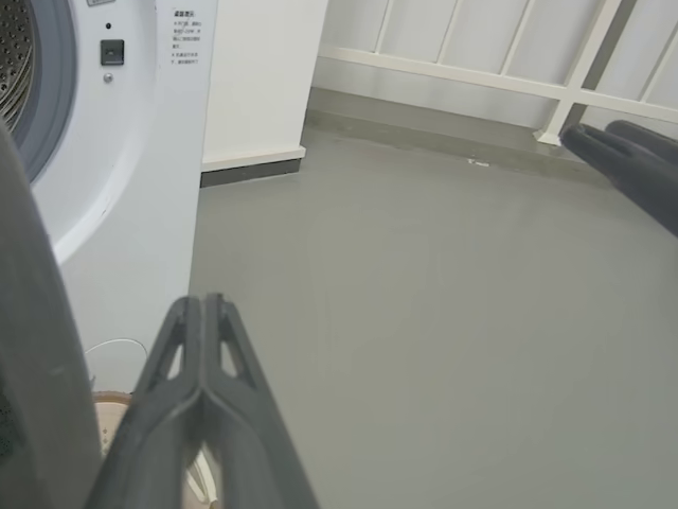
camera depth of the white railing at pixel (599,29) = 177.4 cm
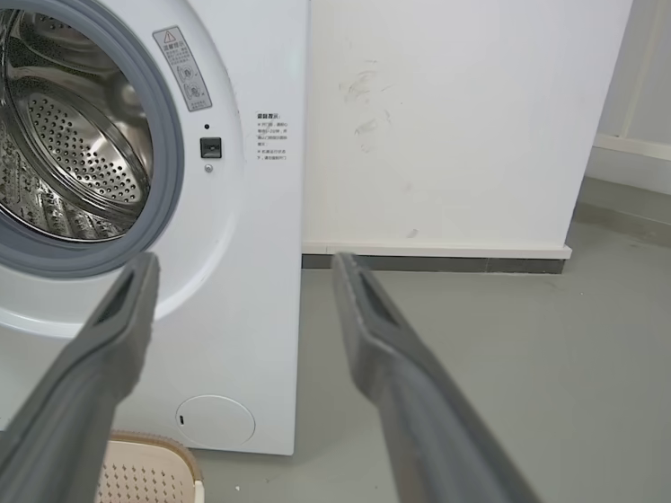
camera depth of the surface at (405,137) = 105.7 cm
